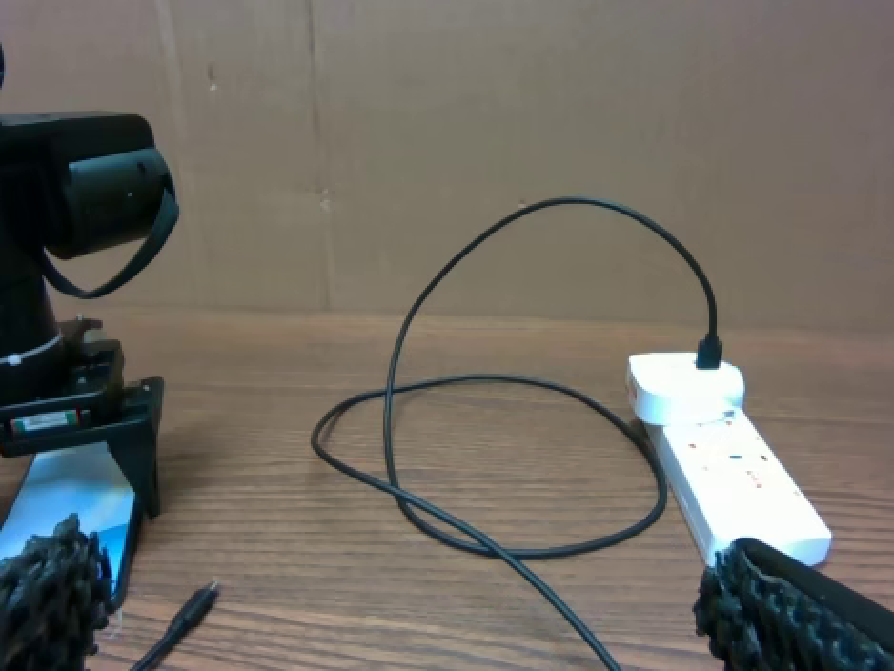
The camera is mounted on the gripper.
What lateral offset separates the phone from the gripper's fingertips in centimetres?
20.6 left

Tell me the along-axis distance from the gripper's tips to the phone. Give it in centimetres.
22.0

